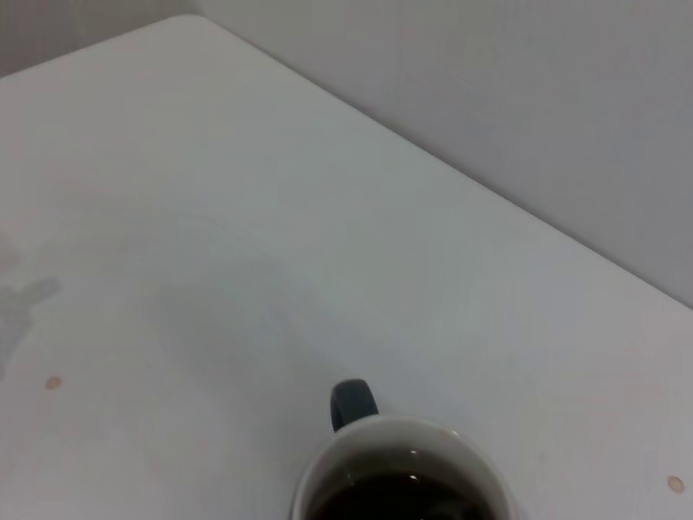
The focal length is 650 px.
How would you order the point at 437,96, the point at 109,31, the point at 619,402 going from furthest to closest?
the point at 109,31 → the point at 437,96 → the point at 619,402

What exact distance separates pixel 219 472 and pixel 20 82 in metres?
0.421

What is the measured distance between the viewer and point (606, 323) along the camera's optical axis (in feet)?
1.313

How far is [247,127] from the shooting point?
53.6 cm

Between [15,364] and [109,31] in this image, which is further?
[109,31]

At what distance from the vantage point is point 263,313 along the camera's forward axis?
0.401 metres

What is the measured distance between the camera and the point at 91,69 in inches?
23.34

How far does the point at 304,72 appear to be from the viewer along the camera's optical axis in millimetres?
589

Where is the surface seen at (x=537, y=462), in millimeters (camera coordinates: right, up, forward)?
(94, -103, 340)

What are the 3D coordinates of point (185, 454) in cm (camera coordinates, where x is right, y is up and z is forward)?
(-8.6, -9.8, 33.7)

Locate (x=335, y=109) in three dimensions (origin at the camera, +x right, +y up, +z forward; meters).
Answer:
(-0.016, 0.128, 0.555)

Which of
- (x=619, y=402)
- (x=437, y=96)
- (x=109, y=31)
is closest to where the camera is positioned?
(x=619, y=402)

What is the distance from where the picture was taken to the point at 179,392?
362mm

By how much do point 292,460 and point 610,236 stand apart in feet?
0.811

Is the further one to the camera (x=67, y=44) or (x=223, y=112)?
(x=67, y=44)

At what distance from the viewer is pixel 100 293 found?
0.410m

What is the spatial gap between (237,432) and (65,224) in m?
0.208

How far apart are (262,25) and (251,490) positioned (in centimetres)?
42.8

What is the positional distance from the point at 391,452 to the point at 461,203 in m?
0.239

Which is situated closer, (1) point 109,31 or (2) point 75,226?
(2) point 75,226

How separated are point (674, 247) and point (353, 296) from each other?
0.637ft

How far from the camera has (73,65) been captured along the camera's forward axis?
0.597 m

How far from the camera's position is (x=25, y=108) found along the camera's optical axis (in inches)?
21.60
